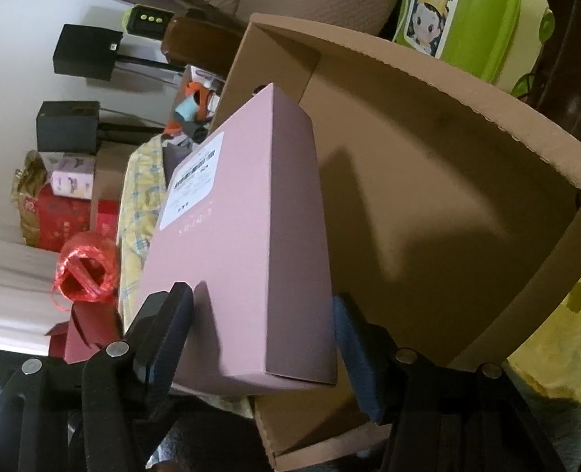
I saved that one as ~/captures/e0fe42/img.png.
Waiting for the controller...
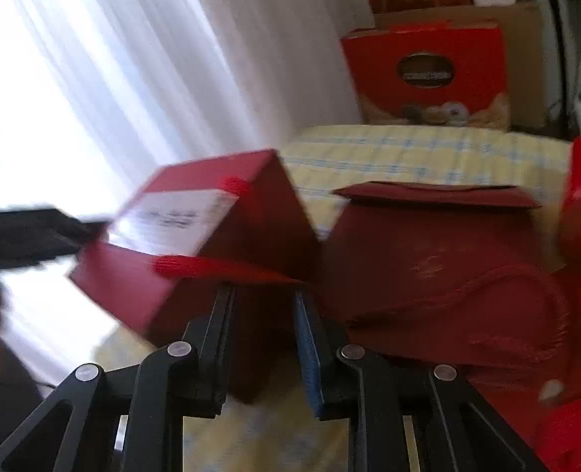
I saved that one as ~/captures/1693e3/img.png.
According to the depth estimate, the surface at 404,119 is 579 mm from the camera.
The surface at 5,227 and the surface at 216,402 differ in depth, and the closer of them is the surface at 216,402.
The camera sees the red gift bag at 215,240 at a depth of 129 mm.
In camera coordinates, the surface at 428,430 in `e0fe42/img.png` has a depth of 54 mm.
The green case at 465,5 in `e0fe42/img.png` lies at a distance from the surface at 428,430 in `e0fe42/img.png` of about 431 mm.
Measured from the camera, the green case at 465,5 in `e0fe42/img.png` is 259 mm away.
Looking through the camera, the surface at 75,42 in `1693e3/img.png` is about 266 mm away.
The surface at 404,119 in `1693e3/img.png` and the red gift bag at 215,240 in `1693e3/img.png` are 578 mm apart.
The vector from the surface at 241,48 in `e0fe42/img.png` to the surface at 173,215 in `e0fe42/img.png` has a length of 253 mm.
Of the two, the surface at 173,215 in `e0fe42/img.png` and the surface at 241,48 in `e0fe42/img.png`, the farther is the surface at 241,48 in `e0fe42/img.png`.
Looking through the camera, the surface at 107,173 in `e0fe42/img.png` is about 820 mm away.
